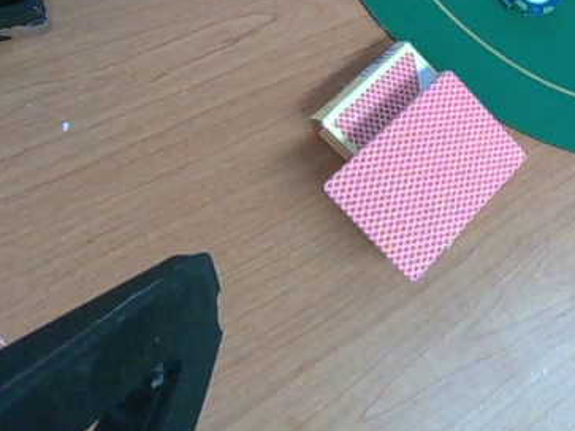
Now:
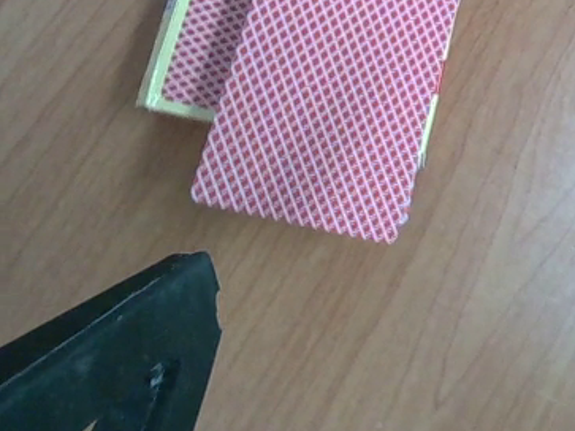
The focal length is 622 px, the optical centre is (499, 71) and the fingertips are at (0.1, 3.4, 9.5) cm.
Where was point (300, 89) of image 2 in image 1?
[413, 161]
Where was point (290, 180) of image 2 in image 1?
[379, 209]
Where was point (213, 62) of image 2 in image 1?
[369, 119]
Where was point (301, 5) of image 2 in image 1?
[439, 117]
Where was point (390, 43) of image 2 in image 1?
[473, 165]
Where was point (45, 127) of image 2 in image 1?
[250, 100]
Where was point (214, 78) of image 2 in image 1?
[364, 128]
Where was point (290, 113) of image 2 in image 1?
[401, 172]
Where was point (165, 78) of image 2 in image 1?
[340, 113]
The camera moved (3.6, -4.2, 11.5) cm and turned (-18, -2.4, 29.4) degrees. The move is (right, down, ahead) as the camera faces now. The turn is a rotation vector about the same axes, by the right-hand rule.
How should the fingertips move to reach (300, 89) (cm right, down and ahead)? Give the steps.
Same point in image 1: (413, 161)
Lens distortion: small
Without the rotation = (413, 161) rotated by (18, 2.4, -29.4) degrees = (444, -3)
Disparity in x = 444 - 300 = 144 px
Pixels from centre = 444 - 499 = -55 px
Depth = (focal length * move right - pixels from centre * move ahead) / disparity = (622 * 3.6 - (-55) * 11.5) / 144 = (2239.2 - (-632.5)) / 144 = 2871.7 / 144 = 19.9 cm
Right of the camera = (x - centre x) * depth / focal length = (300 - 499) * 19.9 / 622 = -6.4 cm
Down from the camera = (y - centre y) * depth / focal length = (89 - 71) * 19.9 / 622 = 0.6 cm
Offset = (right, down, depth) - fingertips = (-6.4, 0.6, 19.9) - (0.1, 3.4, 9.5) = (-6.5, -2.8, 10.4) cm
Between the fingers? no
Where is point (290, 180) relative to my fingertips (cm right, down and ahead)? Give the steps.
Same point in image 1: (379, 209)
Lens distortion: small
Without the rotation = (379, 209) rotated by (18, 2.4, -29.4) degrees = (440, 52)
Disparity in x = 440 - 290 = 150 px
Pixels from centre = 440 - 499 = -59 px
Depth = (focal length * move right - pixels from centre * move ahead) / disparity = (622 * 3.6 - (-59) * 11.5) / 150 = (2239.2 - (-678.5)) / 150 = 2917.7 / 150 = 19.5 cm
Right of the camera = (x - centre x) * depth / focal length = (290 - 499) * 19.5 / 622 = -6.6 cm
Down from the camera = (y - centre y) * depth / focal length = (180 - 71) * 19.5 / 622 = 3.4 cm
Offset = (right, down, depth) - fingertips = (-6.6, 3.4, 19.5) - (0.1, 3.4, 9.5) = (-6.7, 0.0, 10.0) cm
Between the fingers? no
